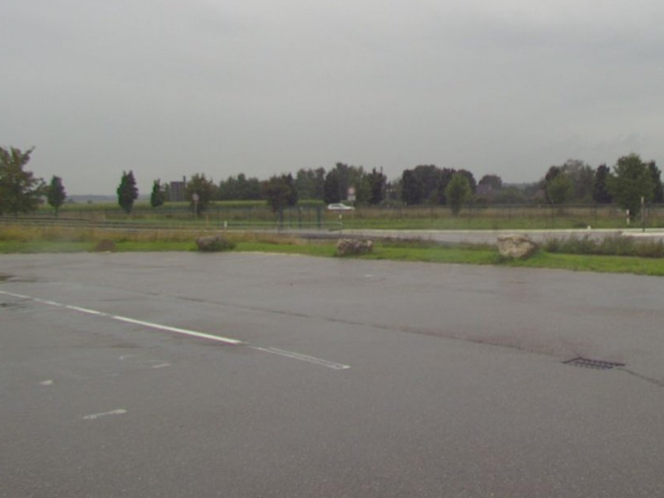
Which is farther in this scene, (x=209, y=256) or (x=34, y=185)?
(x=34, y=185)

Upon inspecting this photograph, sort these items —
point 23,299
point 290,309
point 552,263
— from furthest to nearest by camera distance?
point 552,263 > point 23,299 > point 290,309

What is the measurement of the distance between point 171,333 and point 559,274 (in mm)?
8122

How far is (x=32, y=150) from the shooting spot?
81.2 meters

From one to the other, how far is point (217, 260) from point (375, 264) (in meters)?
5.52

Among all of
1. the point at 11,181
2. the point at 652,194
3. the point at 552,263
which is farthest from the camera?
the point at 11,181

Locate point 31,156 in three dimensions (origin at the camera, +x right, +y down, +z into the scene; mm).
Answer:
(-28302, -8784, 81322)

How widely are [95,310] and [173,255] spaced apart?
1404 cm

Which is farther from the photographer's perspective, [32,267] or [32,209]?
[32,209]

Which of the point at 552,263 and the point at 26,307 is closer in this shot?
the point at 26,307

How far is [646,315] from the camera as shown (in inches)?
372

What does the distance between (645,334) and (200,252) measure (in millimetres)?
20075

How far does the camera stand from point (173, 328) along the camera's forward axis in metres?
10.7

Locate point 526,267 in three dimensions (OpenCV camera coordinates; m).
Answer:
(4.10, 0.38, 16.63)

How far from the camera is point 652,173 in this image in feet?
168

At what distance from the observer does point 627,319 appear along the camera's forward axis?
9302mm

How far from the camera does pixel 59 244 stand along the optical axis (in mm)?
32021

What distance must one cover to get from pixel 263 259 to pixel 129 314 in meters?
10.9

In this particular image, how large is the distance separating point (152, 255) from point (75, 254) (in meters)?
3.86

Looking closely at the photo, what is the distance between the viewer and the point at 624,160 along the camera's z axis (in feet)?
171

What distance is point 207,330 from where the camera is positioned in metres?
10.3

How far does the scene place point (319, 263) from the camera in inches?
828

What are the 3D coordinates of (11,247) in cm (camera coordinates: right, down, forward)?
(-1156, -11, 3159)
